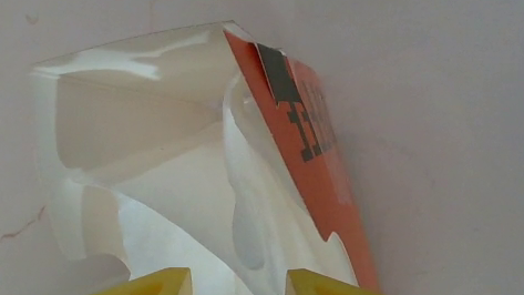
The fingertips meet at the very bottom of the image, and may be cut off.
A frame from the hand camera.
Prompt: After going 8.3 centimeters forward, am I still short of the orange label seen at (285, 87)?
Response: no

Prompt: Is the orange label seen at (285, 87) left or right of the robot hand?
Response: right

